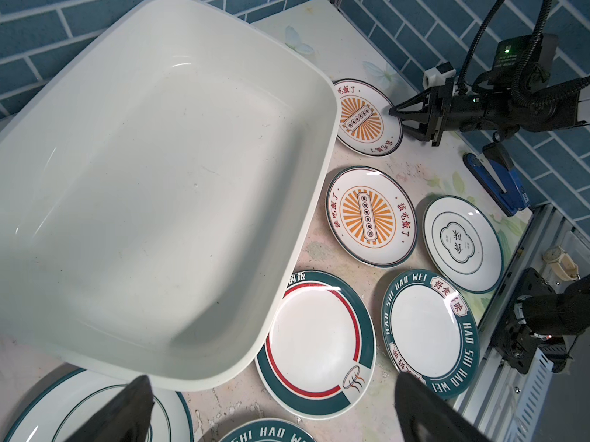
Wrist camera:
Q: is pixel (363, 192) further away than 60 cm from cam
A: no
Q: Quick sanity check: pixel (2, 376) more than 12 cm out from the camera?
A: yes
Q: What's the range from the camera to pixel (437, 319)? (Unit: cm) A rough figure will do. Leave out the unit.
A: 43
Q: Between pixel (64, 189) and pixel (317, 145), how much farther out is the latter? (Unit: cm) A rough figure will do. Leave out the unit.
A: 12
